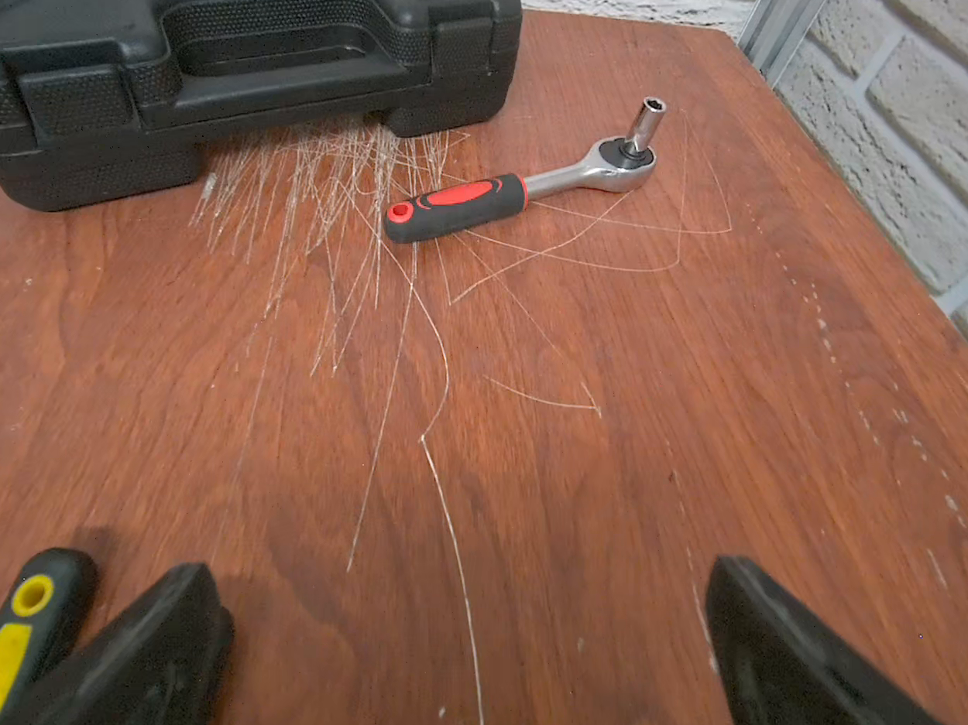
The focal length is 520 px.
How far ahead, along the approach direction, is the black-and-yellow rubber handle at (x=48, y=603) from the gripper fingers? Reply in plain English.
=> The remaining forward travel before the fingers are even with the black-and-yellow rubber handle at (x=48, y=603) is 0.6 inches.
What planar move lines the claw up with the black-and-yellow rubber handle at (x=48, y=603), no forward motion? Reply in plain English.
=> You point straight at the black-and-yellow rubber handle at (x=48, y=603) after moving 3.9 inches left and 1.0 inches down.
